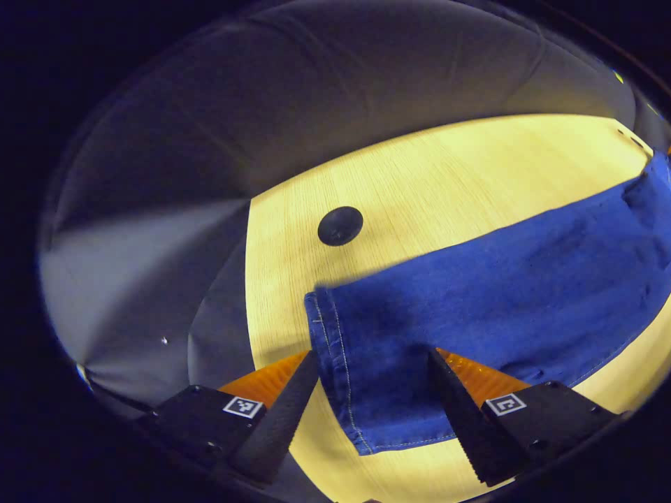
### From the camera's point of view, how much farther is pixel (504, 205) than pixel (439, 361)? No need to be exact.
8 cm.

### From the camera's point of view, how much farther is pixel (239, 170) than pixel (471, 277)? No need to be exact.
9 cm.

### From the camera's point of view, how much farther is pixel (526, 180) than pixel (473, 286)? No need to be exact.
3 cm.

### Judging from the image, how far is pixel (346, 249) from pixel (473, 286)? No need to be exact.
14 cm.

